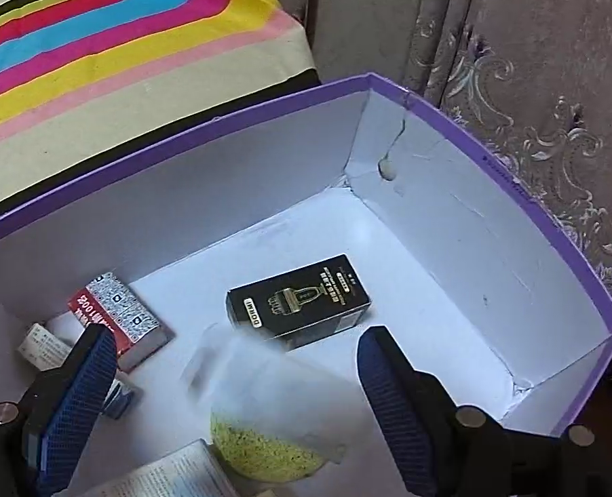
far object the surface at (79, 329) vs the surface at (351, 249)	the surface at (351, 249)
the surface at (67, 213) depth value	205 millimetres
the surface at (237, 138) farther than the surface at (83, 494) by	71 millimetres
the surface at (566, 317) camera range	227 millimetres
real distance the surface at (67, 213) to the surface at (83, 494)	160 millimetres
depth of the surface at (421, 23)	843 millimetres
